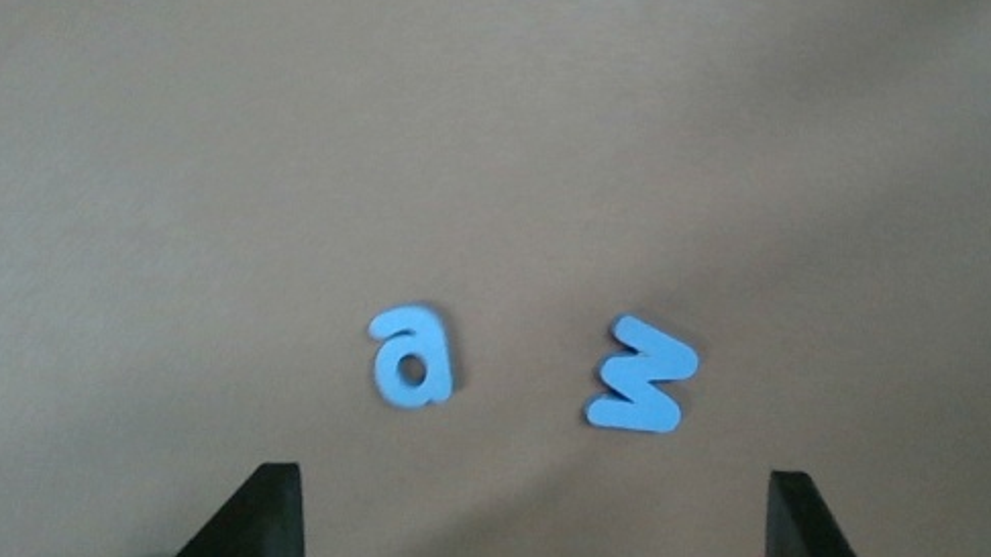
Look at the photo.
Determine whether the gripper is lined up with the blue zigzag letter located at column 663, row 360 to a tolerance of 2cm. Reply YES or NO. NO.
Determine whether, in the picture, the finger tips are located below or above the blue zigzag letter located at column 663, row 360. Below.
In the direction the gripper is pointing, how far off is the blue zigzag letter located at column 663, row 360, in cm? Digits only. 10.5
